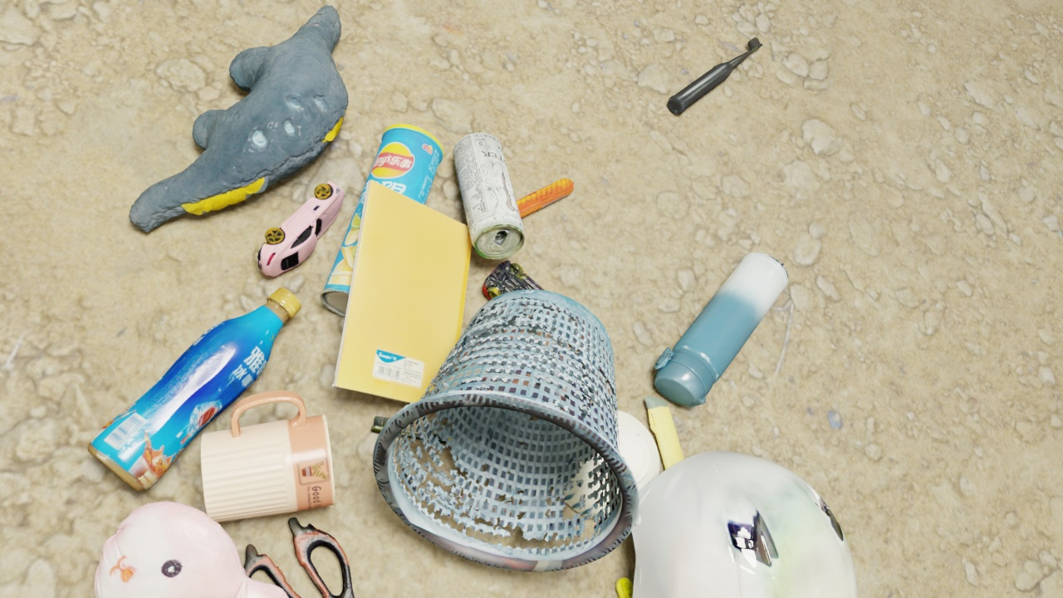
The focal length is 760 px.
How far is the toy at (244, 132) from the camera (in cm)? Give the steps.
Endpoints: (129, 214), (345, 84)
Real size ≈ 26.9 cm
Apparent size = sqrt((345 - 129)^2 + (214 - 84)^2) = 252 px
Distance = focal length * real size / apparent size = 760 * 26.9 / 252 = 81.1 cm
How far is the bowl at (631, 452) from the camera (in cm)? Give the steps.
Endpoints: (647, 428), (583, 515)
Real size ≈ 11.2 cm
Apparent size = sqrt((647 - 583)^2 + (515 - 428)^2) = 108 px
Distance = focal length * real size / apparent size = 760 * 11.2 / 108 = 78.8 cm
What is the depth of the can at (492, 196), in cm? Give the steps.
Endpoints: (473, 133), (503, 259)
Real size ≈ 14.4 cm
Apparent size = sqrt((503 - 473)^2 + (259 - 133)^2) = 130 px
Distance = focal length * real size / apparent size = 760 * 14.4 / 130 = 84.2 cm
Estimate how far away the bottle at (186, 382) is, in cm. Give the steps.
Endpoints: (112, 471), (291, 292)
Real size ≈ 23.3 cm
Apparent size = sqrt((291 - 112)^2 + (471 - 292)^2) = 253 px
Distance = focal length * real size / apparent size = 760 * 23.3 / 253 = 70.0 cm
